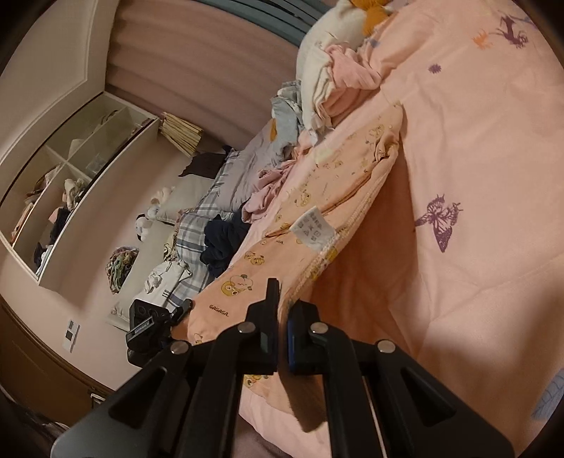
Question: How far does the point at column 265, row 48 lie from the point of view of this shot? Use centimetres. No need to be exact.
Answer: 99 centimetres.

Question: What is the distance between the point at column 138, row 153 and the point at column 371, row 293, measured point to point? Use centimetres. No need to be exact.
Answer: 198 centimetres.

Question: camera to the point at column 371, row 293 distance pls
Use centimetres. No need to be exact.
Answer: 19 centimetres.

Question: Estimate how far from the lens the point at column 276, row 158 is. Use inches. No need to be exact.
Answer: 30 inches.

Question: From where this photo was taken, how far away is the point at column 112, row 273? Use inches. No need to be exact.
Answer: 41 inches.

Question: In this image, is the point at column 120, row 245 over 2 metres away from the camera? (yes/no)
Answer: No.

